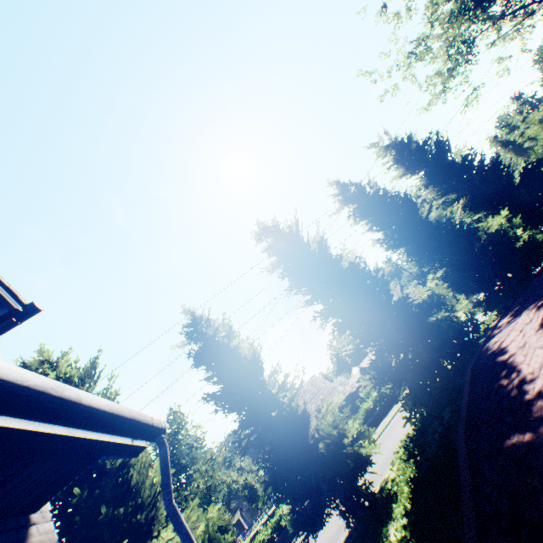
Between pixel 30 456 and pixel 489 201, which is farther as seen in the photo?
pixel 489 201

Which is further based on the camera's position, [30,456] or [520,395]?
[520,395]

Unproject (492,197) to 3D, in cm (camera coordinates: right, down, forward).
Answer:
(1182, -397, 1452)

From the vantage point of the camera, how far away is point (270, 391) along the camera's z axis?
920 cm

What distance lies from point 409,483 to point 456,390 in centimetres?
253

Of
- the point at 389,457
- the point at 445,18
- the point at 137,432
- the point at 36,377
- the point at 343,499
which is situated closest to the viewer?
the point at 36,377

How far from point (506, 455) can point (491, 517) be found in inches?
32.5

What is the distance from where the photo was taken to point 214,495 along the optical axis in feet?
216

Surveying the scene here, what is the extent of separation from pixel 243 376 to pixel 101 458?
660 cm

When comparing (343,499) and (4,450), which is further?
(343,499)

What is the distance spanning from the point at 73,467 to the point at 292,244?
10.8m

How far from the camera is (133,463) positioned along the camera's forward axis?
27.9 feet

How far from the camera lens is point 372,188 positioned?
14.9 meters

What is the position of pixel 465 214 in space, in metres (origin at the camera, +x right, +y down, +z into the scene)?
(11.46, -3.38, 16.05)

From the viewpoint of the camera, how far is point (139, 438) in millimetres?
3033

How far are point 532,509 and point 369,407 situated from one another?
84.4ft

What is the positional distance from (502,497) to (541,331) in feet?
11.6

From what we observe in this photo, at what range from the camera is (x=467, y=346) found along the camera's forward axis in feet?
28.2

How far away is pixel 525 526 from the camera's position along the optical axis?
2416 millimetres

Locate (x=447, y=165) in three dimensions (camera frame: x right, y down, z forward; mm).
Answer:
(10223, -6134, 15766)

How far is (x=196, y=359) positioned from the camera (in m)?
10.1

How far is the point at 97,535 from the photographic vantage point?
283 inches

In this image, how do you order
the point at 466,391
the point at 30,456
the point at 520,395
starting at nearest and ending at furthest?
the point at 30,456
the point at 520,395
the point at 466,391
